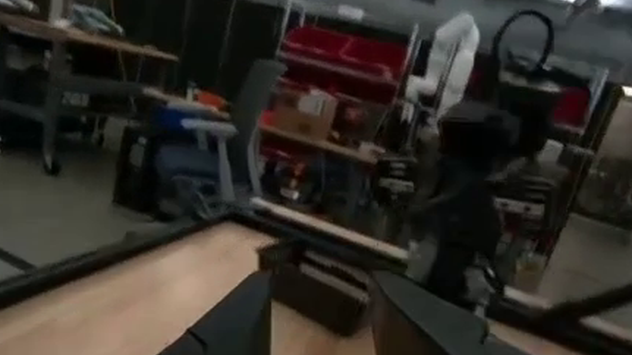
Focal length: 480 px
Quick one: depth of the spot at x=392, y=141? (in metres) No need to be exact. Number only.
3.30
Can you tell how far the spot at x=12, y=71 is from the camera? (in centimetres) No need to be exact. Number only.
332
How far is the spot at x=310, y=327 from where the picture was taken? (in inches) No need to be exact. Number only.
21
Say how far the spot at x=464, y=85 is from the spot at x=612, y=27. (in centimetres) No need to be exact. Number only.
215
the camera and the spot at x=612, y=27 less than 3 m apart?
Nope.
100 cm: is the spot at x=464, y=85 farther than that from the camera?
Yep.
